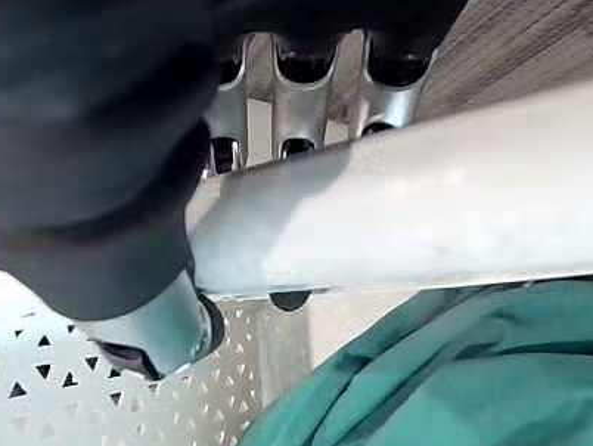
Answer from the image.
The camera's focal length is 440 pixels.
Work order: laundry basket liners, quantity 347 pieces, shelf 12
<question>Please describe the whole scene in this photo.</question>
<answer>A black and silver robot hand reaches in from the upper left, with its fingers around a smooth, pale bar or edge. Crumpled teal fabric lies at the lower right, and a light surface with small triangular holes is at the lower left. A brownish-grey, streaked surface shows at the top right.</answer>
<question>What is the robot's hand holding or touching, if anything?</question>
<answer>A smooth, pale bar or edge</answer>
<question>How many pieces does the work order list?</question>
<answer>The work order lists 347 pieces.</answer>
<question>how far away is the spot at x=435, y=143 from the camera in this shot</question>
<answer>Estimated at 7.8 centimeters.</answer>
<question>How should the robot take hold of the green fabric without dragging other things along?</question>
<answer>Pinch a raised fold of the fabric gently and lift it slowly, keeping it clear of the pale bar next to it.</answer>
